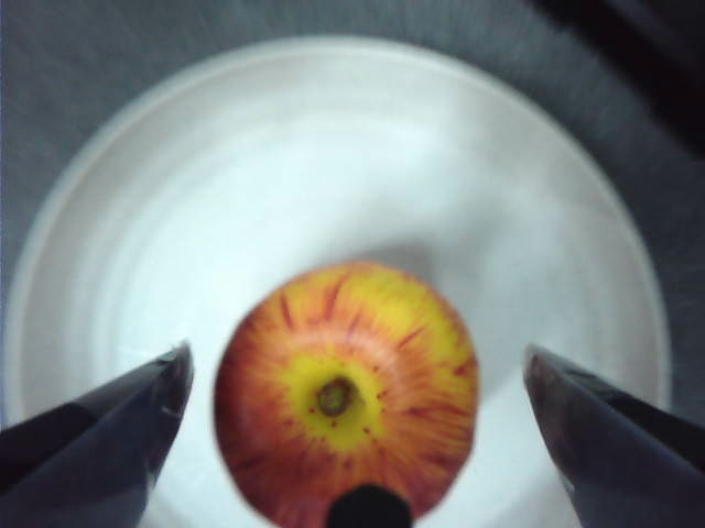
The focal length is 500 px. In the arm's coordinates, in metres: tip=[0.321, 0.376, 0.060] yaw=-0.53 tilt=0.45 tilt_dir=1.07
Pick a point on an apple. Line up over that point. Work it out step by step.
Apple: at (346, 384)
Going straight down, the gripper lands at: (360, 358)
Gap right in the image ≈ -0.003 m
Gap up in the image ≈ -0.003 m
Image right, in the arm's axes = (cos(yaw), sin(yaw)) = (cos(-0.53), sin(-0.53)) = (0.863, -0.506)
Image up, in the arm's axes = (-sin(yaw), cos(yaw)) = (0.506, 0.863)
Move = gap right * image right + gap up * image up = -0.003 * (0.863, -0.506) + (-0.003) * (0.506, 0.863) = (-0.004, -0.001) m
New position = tip + move = (0.321, 0.376) + (-0.004, -0.001) = (0.317, 0.375) m
Length of the move = sqrt((-0.004)^2 + (-0.001)^2) = 0.004 m
Lined up already (within 0.02 m)? 0.004 < 0.02, so yes
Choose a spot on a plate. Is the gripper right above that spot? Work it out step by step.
Plate: at (284, 158)
Going straight down, the gripper lands at: (360, 358)
Gap right in the image ≈ -0.027 m
Gap up in the image ≈ 0.063 m
Image right, in the arm's axes = (cos(yaw), sin(yaw)) = (cos(-0.53), sin(-0.53)) = (0.863, -0.506)
Image up, in the arm's axes = (-sin(yaw), cos(yaw)) = (0.506, 0.863)
Move = gap right * image right + gap up * image up = -0.027 * (0.863, -0.506) + 0.063 * (0.506, 0.863) = (0.009, 0.068) m
New position = tip + move = (0.321, 0.376) + (0.009, 0.068) = (0.330, 0.444) m
Length of the move = sqrt(0.009^2 + 0.068^2) = 0.069 m
Lined up (within 0.02 m)? 0.069 >= 0.02, so no
